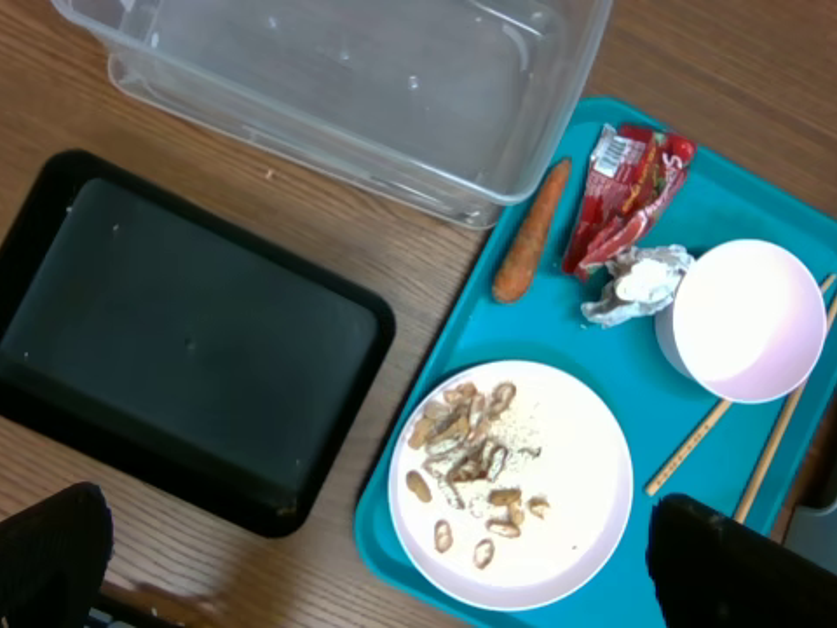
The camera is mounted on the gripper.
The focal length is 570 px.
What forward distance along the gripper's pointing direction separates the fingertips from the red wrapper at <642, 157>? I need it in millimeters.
376 mm forward.

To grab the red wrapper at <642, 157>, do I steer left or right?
I'm going with right.

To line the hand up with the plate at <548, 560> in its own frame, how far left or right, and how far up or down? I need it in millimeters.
To center the plate at <548, 560> on the tool axis, the gripper moves 129 mm to the right and 290 mm down.

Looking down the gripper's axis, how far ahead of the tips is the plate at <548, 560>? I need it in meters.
Close to 0.238 m.

